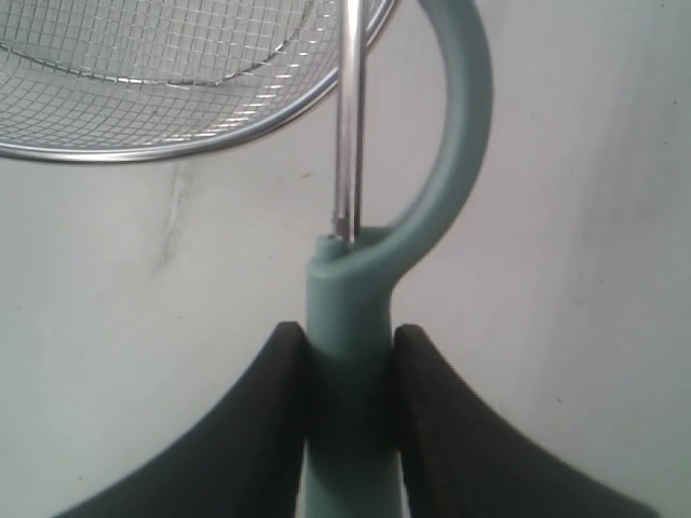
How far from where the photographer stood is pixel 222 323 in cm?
26.3

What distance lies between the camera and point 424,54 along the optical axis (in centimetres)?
25.1

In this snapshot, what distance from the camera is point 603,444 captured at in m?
0.24

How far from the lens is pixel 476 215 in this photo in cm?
24.9

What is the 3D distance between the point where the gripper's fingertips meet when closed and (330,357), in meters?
0.02

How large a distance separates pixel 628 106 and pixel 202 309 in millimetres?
220

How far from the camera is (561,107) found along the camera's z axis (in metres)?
0.24

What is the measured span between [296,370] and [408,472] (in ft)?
0.09

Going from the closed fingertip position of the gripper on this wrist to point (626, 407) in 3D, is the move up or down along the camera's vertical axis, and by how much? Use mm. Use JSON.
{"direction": "down", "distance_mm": 44}

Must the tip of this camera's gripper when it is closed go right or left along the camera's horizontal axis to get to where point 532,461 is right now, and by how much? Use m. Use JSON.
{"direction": "right", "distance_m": 0.022}

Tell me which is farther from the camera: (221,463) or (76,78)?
(76,78)

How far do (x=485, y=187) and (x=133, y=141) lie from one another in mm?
173

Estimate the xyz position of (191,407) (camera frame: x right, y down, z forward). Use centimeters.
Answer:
(-7.5, 8.5, 26.5)

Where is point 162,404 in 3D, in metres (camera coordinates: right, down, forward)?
(-0.090, 0.084, 0.267)

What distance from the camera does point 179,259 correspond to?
26.5 centimetres

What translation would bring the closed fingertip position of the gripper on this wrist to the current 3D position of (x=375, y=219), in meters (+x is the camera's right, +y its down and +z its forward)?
(0.013, -0.042, 0.136)

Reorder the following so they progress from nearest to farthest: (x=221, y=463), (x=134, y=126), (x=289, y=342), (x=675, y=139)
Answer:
(x=221, y=463), (x=289, y=342), (x=675, y=139), (x=134, y=126)

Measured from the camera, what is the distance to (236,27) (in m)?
0.26

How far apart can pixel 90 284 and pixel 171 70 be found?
0.375ft

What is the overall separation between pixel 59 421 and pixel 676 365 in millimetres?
297

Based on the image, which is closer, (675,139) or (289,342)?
(289,342)

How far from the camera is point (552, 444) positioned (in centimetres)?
24.6

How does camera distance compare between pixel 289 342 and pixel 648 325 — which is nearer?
pixel 289 342

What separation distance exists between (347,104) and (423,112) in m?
0.15

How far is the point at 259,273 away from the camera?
26.1cm

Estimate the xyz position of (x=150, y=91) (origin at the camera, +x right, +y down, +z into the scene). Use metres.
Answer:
(-0.095, -0.071, 0.264)

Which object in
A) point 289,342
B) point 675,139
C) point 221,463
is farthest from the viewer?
point 675,139
